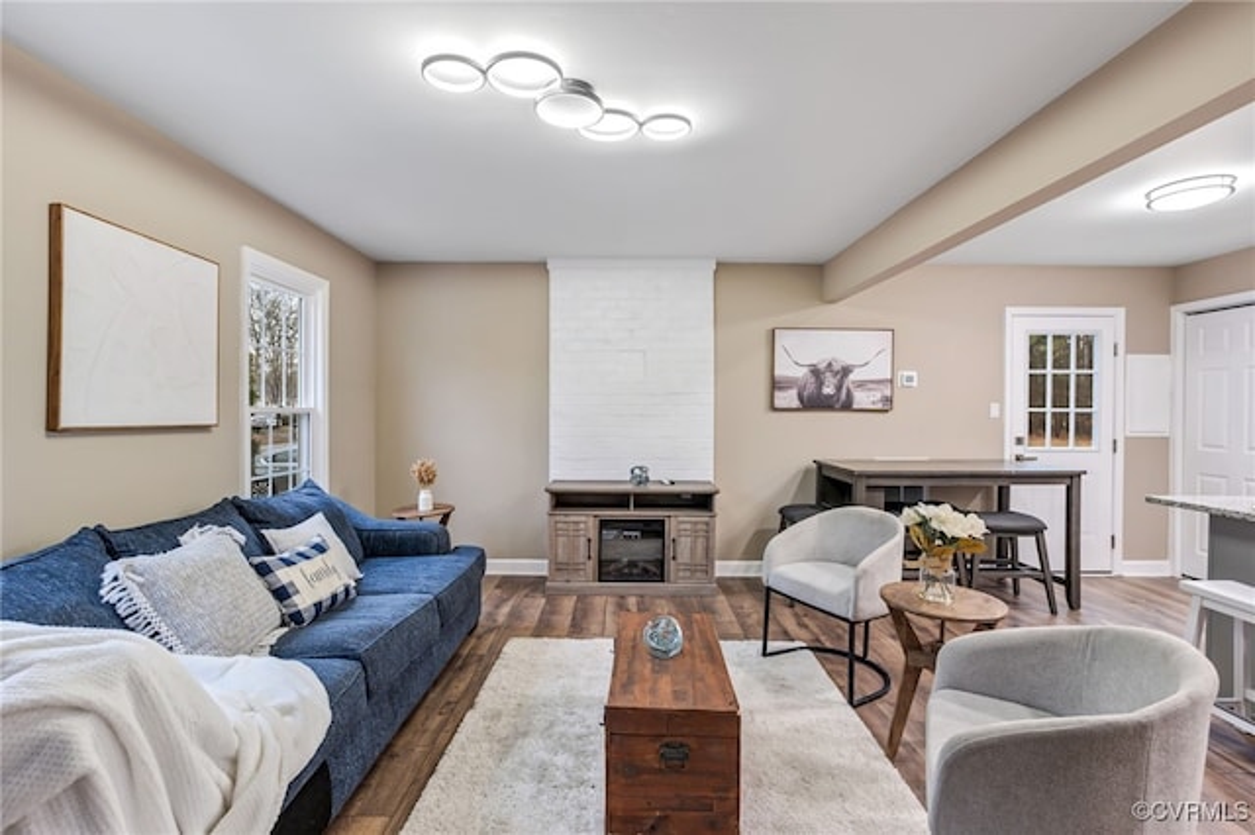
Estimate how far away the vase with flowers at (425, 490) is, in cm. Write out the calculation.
Edges: (421, 458), (430, 513)
Physical size ≈ 39.0 cm
Size in pixels = √((430 - 421)² + (513 - 458)²) = 56 px
Focal length ≈ 580 px
Distance = focal length · physical size / size in pixels = 580 · 39.0 / 56 = 403.9 cm
